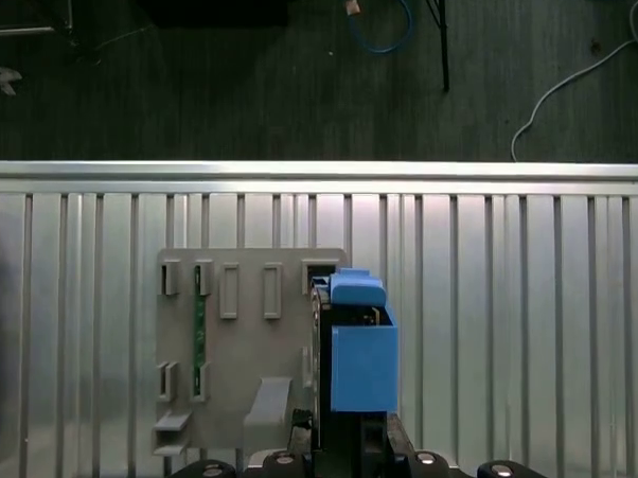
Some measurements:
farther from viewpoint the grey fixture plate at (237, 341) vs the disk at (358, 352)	the grey fixture plate
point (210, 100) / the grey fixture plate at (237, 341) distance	1.040 meters
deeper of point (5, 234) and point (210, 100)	point (210, 100)
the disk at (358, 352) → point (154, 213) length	0.402 meters
